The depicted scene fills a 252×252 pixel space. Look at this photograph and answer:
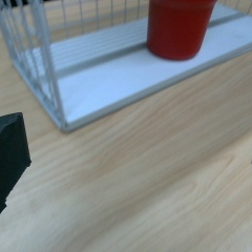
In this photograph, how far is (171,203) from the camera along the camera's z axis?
0.173 m

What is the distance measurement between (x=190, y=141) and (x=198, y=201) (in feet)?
0.200

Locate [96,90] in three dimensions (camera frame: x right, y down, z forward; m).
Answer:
(-0.032, -0.037, 0.243)

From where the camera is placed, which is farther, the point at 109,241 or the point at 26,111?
the point at 26,111

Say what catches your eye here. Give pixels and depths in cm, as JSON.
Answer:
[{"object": "rack", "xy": [112, 89], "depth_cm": 24.4}, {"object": "red cup", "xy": [178, 26], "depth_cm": 25.4}]

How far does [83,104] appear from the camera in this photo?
0.228 meters

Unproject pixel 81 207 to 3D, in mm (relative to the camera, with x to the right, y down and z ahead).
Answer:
(-33, 60, 169)

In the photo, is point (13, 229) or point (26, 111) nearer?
point (13, 229)

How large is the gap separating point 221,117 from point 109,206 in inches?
5.94

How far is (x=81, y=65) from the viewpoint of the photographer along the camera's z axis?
0.275 m

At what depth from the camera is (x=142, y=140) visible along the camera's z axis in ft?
0.709

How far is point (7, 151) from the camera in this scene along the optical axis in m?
0.076

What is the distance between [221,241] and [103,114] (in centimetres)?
14.8

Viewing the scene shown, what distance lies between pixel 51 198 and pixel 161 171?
0.090 meters

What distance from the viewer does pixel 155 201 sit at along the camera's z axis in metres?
0.173

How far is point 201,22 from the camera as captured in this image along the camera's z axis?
10.08 inches

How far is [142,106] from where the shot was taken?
0.249 metres

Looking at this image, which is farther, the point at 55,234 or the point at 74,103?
the point at 74,103
